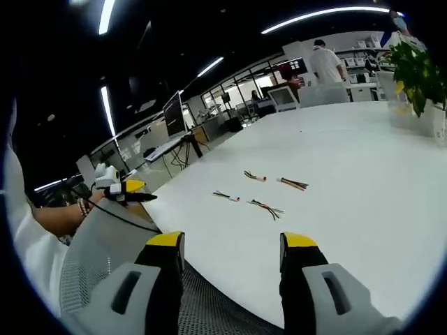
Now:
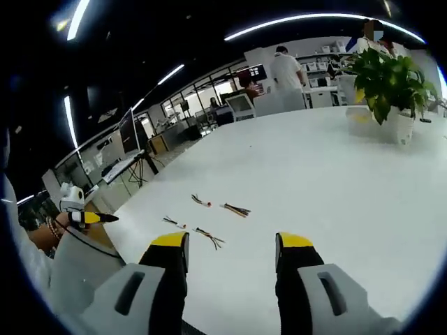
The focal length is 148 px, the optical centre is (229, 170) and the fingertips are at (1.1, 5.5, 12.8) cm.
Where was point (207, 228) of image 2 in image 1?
[263, 200]
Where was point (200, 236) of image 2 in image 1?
[255, 207]
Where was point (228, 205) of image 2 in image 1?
[285, 179]
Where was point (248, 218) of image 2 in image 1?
[306, 191]
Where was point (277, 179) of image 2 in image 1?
[330, 159]
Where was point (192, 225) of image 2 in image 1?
[247, 198]
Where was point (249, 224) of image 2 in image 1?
[307, 197]
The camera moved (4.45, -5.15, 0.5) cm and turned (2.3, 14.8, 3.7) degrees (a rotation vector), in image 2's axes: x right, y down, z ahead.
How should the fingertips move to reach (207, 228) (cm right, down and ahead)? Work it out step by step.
Match in image 1: (263, 200)
Lens distortion: too large to triangulate
Depth by eye: about 29.7 cm
Right of the camera: about -4.7 cm
Down from the camera: about 12.5 cm
Offset = (right, down, depth) - fingertips = (-4.7, 12.5, 29.7) - (1.1, 5.5, 12.8) = (-5.8, 7.0, 16.9) cm
Would closing now pinch that exact spot? no
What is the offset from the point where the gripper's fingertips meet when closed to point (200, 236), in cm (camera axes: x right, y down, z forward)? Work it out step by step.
Match in image 1: (255, 207)
Lens distortion: too large to triangulate
Depth by eye: about 28.3 cm
Right of the camera: about -6.0 cm
Down from the camera: about 13.8 cm
Offset = (right, down, depth) - fingertips = (-6.0, 13.8, 28.3) - (1.1, 5.5, 12.8) = (-7.1, 8.3, 15.5) cm
Would closing now pinch that exact spot? no
